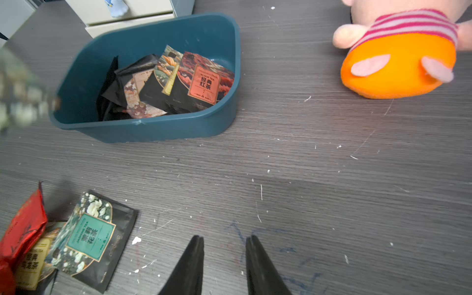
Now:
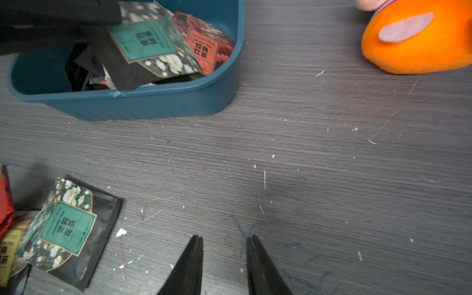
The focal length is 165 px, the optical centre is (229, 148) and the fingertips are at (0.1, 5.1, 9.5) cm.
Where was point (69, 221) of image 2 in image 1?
[92, 230]
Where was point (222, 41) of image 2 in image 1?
[223, 74]
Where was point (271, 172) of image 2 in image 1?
[267, 185]
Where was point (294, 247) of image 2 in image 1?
[288, 251]
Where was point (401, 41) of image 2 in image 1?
[368, 75]
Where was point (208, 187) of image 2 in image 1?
[212, 199]
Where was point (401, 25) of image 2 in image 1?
[367, 63]
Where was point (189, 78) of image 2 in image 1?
[196, 106]
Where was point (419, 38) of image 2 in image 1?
[382, 73]
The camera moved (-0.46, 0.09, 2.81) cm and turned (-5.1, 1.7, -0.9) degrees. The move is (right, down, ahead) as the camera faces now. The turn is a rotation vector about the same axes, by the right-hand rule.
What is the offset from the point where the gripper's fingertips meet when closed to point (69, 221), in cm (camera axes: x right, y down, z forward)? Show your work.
Same point in image 1: (92, 230)
Lens distortion: small
With the camera's turn undone = (92, 230) rotated by (5.1, -1.7, 0.9) degrees = (88, 212)
Parallax in x = 88 - 69 = 19 px
Pixels from centre = 88 - 229 = -141 px
Depth = (focal length × move right - pixels from centre × move ahead) / parallax = (165 × (-0.46) - (-141) × 2.81) / 19 = (-75.9 - (-396.21)) / 19 = 320.31 / 19 = 16.9 cm
Right of the camera ≈ -16.3 cm
Down from the camera ≈ 6.9 cm
Offset = (right, down, depth) - fingertips = (-16.3, 6.9, 16.9) - (0.1, 5.1, 9.5) = (-16.4, 1.8, 7.4) cm
Between the fingers? no
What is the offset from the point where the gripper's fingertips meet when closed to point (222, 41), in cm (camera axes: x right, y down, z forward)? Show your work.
Same point in image 1: (223, 74)
Lens distortion: small
With the camera's turn undone = (223, 74) rotated by (5.1, -1.7, 0.9) degrees = (219, 55)
Parallax in y = 55 - 41 = 14 px
Pixels from centre = 55 - 148 = -93 px
Depth = (focal length × move down - pixels from centre × move ahead) / parallax = (165 × 0.09 - (-93) × 2.81) / 14 = (14.85 - (-261.33)) / 14 = 276.18 / 14 = 19.7 cm
Right of the camera ≈ -0.8 cm
Down from the camera ≈ -11.9 cm
Offset = (right, down, depth) - fingertips = (-0.8, -11.9, 19.7) - (0.1, 5.1, 9.5) = (-0.9, -17.0, 10.2) cm
Between the fingers? no
